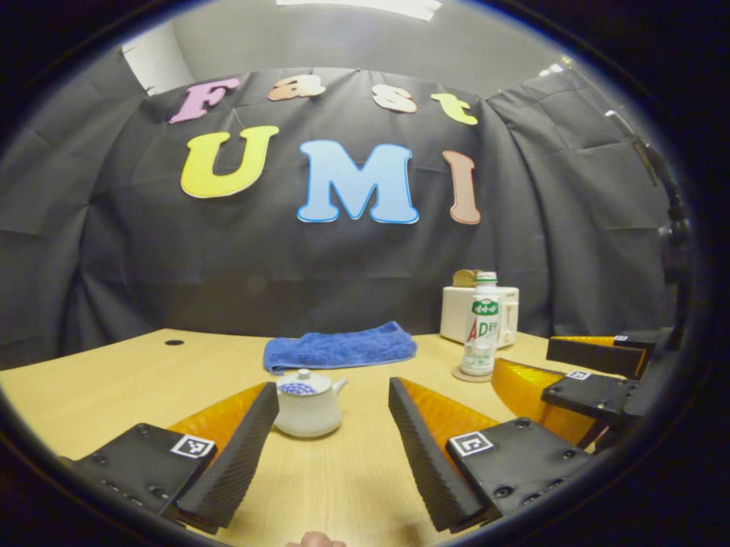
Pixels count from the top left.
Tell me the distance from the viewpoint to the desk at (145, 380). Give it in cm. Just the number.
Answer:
26
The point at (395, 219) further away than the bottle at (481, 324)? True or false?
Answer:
true
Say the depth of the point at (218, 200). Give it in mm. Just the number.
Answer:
610
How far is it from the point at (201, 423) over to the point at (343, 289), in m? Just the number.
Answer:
0.62
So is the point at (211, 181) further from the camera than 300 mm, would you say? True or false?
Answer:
true
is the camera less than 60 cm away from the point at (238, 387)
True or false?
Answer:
true
